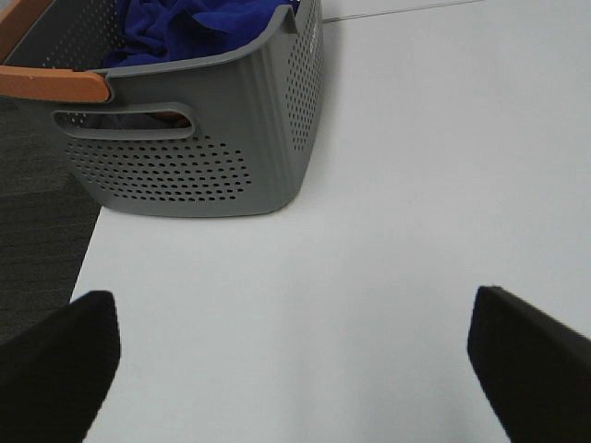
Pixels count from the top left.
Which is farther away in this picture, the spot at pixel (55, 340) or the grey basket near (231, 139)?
The grey basket near (231, 139) lies farther out.

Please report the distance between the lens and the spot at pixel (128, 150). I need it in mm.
The spot at pixel (128, 150) sits about 403 millimeters away.

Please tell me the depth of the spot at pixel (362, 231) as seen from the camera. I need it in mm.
It's about 443 millimeters away.

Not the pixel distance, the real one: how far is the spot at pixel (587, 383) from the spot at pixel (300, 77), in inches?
I get 15.3 inches.

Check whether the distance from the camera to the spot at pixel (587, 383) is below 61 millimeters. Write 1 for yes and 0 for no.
0

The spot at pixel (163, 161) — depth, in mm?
Maybe 408 millimeters.

